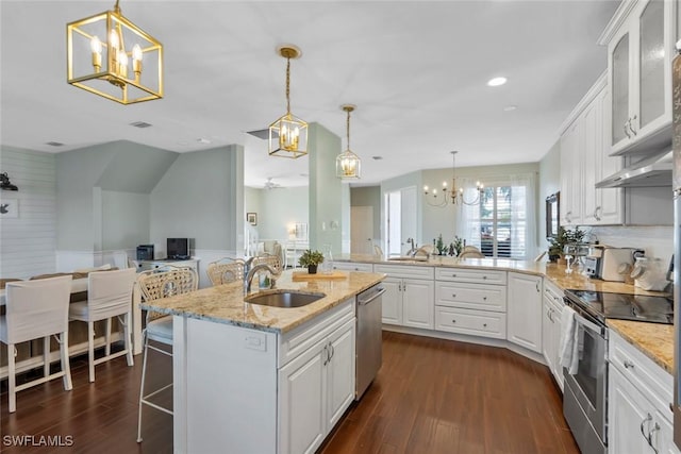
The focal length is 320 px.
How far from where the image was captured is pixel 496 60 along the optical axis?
2598mm

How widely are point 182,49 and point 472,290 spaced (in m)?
3.63

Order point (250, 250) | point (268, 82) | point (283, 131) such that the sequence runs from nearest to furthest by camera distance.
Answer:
point (283, 131), point (268, 82), point (250, 250)

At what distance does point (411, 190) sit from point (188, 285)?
258 inches

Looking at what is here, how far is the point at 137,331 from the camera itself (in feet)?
11.1

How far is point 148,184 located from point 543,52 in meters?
6.44

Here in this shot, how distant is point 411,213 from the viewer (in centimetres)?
825

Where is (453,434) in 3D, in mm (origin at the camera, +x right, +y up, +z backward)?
(753, -1379, -2098)

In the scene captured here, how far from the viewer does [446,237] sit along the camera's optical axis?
7453 millimetres

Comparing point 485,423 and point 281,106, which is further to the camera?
point 281,106

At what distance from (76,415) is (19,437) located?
29 cm

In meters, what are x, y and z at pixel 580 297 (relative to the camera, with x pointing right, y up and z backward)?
(1.51, -0.44, -1.99)

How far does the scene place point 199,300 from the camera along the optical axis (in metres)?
1.92

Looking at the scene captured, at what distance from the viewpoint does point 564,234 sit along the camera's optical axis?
11.8 ft

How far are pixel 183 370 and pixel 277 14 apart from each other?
7.30 ft

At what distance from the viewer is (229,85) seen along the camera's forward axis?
308 cm

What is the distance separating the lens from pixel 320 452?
1.92 m

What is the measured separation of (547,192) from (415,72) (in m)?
4.21

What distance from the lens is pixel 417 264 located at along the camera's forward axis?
3820mm

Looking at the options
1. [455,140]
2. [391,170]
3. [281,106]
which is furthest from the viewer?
[391,170]

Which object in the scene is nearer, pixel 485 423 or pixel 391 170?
pixel 485 423

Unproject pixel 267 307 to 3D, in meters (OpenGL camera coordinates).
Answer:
(-0.42, -0.46, -1.80)

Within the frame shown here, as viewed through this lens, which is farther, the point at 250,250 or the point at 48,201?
the point at 250,250
